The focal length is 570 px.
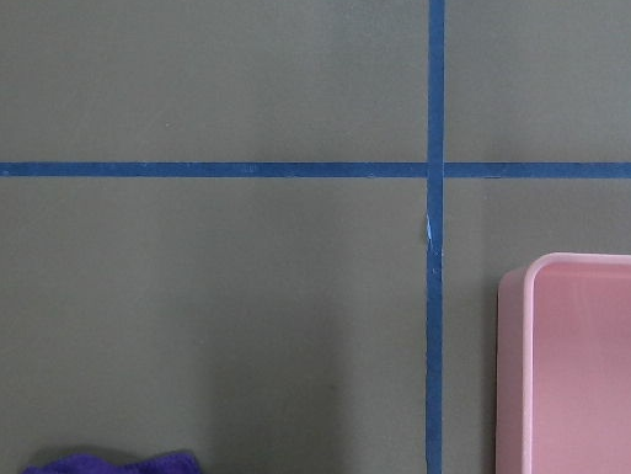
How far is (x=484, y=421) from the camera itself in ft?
1.151

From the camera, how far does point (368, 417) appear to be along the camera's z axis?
35.9 cm

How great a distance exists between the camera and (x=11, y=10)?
396 millimetres

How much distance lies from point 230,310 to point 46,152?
166 millimetres

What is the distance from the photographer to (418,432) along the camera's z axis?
0.355m

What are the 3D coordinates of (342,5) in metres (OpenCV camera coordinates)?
(0.018, -0.152, 0.369)

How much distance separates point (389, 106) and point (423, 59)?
0.123ft

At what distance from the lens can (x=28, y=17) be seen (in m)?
0.394

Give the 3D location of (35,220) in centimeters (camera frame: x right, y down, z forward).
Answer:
(-18.8, -1.1, 38.9)

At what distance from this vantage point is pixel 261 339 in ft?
1.210

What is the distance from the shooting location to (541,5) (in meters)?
0.354

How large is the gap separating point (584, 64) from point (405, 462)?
0.896 ft

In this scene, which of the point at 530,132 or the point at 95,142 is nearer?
the point at 530,132

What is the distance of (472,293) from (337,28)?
19.2 cm

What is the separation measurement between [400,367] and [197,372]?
130 millimetres

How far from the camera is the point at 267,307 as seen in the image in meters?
0.369

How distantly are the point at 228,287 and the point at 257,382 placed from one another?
0.063 metres

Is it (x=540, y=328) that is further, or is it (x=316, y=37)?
(x=316, y=37)

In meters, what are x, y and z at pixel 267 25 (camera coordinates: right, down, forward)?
(-0.032, -0.140, 0.374)

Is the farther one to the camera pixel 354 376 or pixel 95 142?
pixel 95 142

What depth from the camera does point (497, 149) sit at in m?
0.355
